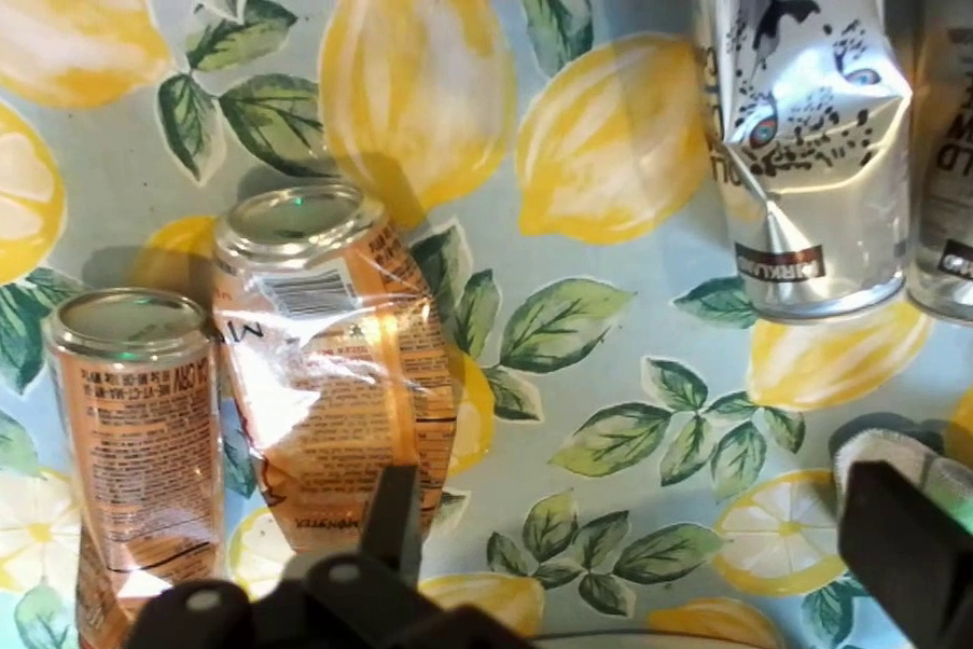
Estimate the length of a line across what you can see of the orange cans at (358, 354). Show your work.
Physical size: about 8.1 cm
Endpoints: (233, 392), (440, 330)
Size in pixels = sqrt((440 - 233)^2 + (392 - 330)^2) = 216 px
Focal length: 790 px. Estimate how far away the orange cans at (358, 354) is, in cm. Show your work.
Distance = focal length * physical size / size in pixels = 790 * 8.1 / 216 = 29.6 cm
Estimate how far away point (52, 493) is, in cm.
34.6
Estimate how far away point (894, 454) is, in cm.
34.0
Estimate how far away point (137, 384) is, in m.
0.26
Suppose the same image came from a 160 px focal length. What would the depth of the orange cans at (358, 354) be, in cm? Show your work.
Distance = focal length * physical size / size in pixels = 160 * 8.1 / 216 = 6.0 cm
